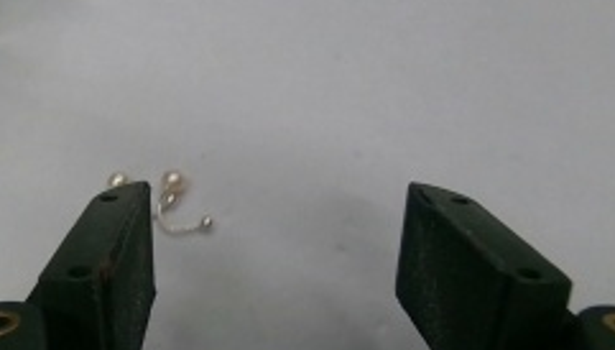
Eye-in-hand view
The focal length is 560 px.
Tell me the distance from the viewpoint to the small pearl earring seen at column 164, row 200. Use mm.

approximately 126 millimeters

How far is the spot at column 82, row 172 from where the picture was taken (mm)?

approximately 127 millimeters

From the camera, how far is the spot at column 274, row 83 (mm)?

approximately 150 millimeters

